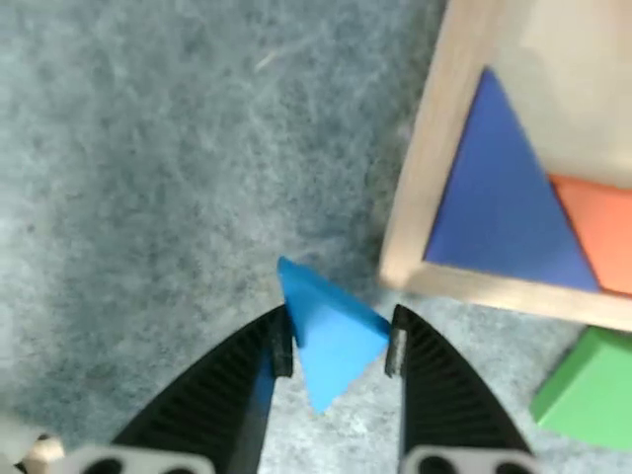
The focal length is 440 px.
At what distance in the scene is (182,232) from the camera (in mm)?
124

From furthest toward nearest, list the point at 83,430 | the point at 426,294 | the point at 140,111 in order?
the point at 83,430 → the point at 426,294 → the point at 140,111

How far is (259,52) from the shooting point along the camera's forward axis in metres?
0.105

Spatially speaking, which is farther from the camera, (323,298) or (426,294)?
(426,294)

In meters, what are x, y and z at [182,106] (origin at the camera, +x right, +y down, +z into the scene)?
(-0.036, -0.032, 0.110)

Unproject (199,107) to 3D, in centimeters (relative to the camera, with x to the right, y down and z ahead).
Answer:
(-3.1, -3.2, 11.0)

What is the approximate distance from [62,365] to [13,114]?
3.12 inches

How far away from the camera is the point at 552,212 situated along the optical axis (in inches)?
4.31

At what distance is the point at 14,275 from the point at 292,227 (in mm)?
84

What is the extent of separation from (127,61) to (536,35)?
94 mm

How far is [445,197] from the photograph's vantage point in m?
0.109

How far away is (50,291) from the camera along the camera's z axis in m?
0.133

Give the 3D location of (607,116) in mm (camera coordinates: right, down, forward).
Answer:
(67, -29, 107)

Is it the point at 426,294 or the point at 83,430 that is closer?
the point at 426,294

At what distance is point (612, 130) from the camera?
0.356 feet

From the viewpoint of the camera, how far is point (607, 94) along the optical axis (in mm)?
105

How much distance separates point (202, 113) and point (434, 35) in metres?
0.058

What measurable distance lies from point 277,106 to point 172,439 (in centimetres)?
7.6

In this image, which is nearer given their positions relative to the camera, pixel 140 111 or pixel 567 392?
pixel 140 111

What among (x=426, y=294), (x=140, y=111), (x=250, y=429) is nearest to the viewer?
(x=250, y=429)

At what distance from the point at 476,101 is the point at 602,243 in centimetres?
5.0

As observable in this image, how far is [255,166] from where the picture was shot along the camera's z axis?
0.380 ft

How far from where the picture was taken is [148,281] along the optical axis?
131 mm
